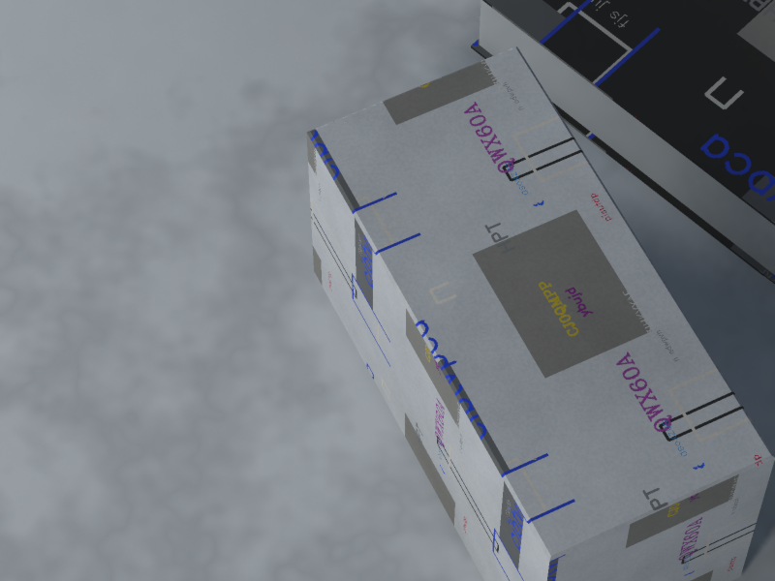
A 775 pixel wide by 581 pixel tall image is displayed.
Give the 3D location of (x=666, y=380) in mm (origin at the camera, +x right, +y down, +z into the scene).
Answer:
(69, 22, 637)

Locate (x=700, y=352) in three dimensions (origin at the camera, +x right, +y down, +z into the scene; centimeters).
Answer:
(7.8, 1.6, 64.0)

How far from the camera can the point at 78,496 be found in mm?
703

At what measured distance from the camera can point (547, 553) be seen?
614mm

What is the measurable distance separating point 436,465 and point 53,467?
106mm

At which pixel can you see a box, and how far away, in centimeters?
(529, 339), 64.2 centimeters

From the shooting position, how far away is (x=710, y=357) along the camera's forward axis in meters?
0.640

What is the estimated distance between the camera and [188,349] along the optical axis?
72.5 centimetres

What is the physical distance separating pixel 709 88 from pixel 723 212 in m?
0.036

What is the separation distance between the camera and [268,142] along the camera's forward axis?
76.0cm

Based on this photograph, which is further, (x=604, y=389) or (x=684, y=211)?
(x=684, y=211)

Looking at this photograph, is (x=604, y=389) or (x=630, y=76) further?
(x=630, y=76)

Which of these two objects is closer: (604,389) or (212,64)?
(604,389)

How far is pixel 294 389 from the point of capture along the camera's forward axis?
0.719 meters

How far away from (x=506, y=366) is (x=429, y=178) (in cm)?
5.8

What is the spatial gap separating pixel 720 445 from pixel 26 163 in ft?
0.784

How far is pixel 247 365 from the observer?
723 mm

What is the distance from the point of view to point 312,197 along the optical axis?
2.294ft
